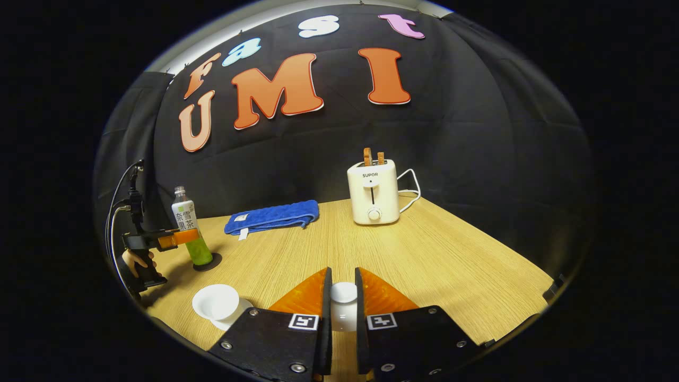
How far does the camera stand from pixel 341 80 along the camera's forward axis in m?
0.505

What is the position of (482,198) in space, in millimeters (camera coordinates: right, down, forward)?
(524, 14, 466)

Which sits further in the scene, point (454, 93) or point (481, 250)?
point (454, 93)

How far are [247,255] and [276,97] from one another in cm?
64.0

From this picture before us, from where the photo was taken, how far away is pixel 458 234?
0.293 metres

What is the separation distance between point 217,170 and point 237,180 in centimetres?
13.4

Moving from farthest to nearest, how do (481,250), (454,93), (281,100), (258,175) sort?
(258,175) > (281,100) > (454,93) > (481,250)

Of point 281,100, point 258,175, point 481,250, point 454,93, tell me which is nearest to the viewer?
point 481,250

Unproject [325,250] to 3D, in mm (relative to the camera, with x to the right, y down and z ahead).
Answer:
(-31, 138, 359)

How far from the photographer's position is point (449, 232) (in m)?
0.312

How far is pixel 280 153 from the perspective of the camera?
2.046 feet

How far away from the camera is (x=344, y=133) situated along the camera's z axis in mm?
590

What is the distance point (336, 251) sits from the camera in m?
0.347

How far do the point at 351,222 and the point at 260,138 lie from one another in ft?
1.677

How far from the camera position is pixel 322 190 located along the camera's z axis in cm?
67.6

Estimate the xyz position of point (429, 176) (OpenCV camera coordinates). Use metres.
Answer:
(0.355, -0.085, 0.607)

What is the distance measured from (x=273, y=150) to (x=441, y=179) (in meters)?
0.668

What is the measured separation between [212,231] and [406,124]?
0.915m

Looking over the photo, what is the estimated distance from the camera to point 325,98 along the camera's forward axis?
540mm

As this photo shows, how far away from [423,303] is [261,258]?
0.352 meters

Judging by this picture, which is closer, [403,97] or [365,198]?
[365,198]

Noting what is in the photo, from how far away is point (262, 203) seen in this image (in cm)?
70.3

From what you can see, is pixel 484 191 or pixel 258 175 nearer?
pixel 484 191
